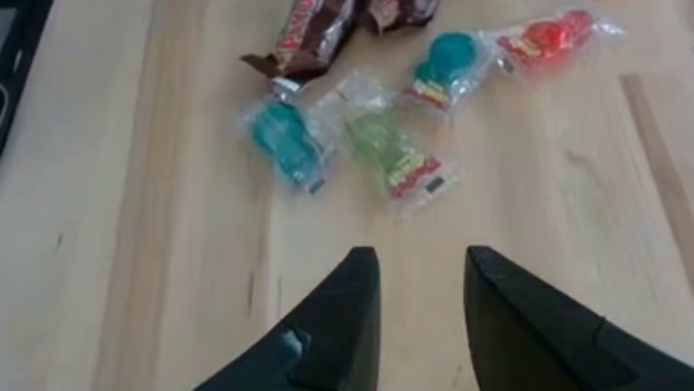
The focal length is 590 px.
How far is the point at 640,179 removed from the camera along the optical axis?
0.867ft

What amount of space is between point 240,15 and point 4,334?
0.201 meters

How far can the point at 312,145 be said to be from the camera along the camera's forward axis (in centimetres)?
28.3

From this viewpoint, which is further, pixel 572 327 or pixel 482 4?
pixel 482 4

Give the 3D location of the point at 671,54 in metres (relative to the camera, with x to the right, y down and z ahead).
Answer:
(0.171, -0.074, 0.297)

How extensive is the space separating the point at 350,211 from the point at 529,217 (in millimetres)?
81

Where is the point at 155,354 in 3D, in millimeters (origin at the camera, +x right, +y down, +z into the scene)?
(-78, 65, 248)

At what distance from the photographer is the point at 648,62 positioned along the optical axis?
0.297 meters

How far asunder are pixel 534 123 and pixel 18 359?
0.830 feet

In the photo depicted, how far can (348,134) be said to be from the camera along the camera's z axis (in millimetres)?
289

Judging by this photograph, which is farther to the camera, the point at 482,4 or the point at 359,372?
the point at 482,4

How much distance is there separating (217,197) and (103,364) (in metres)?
0.086

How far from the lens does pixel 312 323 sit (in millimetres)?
75

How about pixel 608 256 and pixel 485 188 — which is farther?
pixel 485 188

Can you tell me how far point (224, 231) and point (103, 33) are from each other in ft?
0.513

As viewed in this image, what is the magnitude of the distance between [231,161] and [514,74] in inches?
5.95

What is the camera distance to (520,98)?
11.53 inches

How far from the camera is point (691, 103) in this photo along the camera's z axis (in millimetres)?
281

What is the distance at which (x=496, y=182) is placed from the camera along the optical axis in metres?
0.271

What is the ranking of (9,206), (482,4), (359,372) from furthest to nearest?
1. (482,4)
2. (9,206)
3. (359,372)

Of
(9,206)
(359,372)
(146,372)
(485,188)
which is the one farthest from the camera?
(9,206)

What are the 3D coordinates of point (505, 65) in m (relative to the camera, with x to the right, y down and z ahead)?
(0.084, -0.068, 0.304)

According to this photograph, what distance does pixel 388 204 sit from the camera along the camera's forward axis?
0.270 meters
